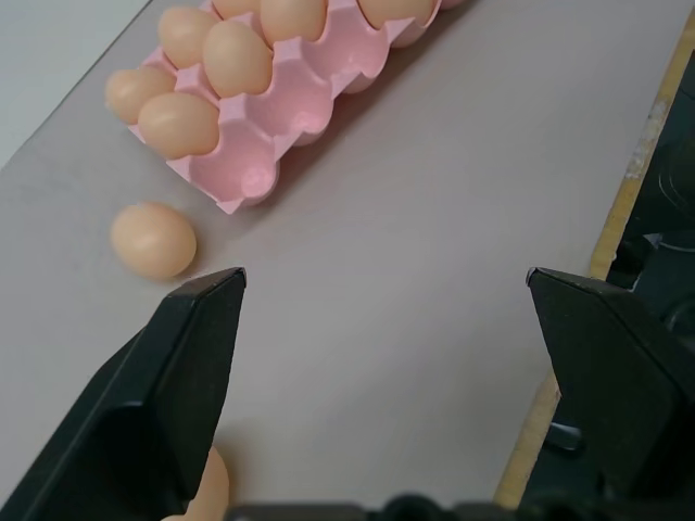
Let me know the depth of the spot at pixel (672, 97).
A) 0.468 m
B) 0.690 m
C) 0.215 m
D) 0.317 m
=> C) 0.215 m
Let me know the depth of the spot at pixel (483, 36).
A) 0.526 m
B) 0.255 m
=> B) 0.255 m
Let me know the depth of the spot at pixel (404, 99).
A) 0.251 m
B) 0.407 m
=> A) 0.251 m
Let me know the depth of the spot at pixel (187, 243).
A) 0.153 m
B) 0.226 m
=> B) 0.226 m
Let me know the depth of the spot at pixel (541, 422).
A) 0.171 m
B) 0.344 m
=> A) 0.171 m
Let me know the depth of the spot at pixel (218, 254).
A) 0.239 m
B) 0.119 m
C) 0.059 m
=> A) 0.239 m
